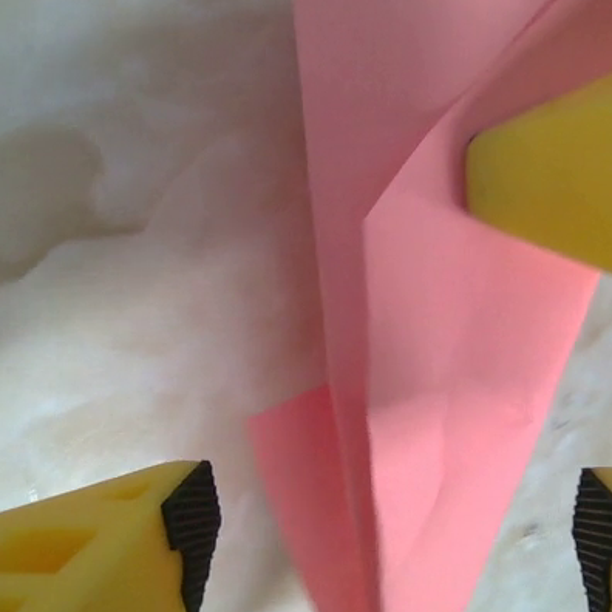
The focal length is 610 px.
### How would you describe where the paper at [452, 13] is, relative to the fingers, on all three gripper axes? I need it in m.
Shift 0.009 metres right, 0.067 metres up and 0.039 metres forward.

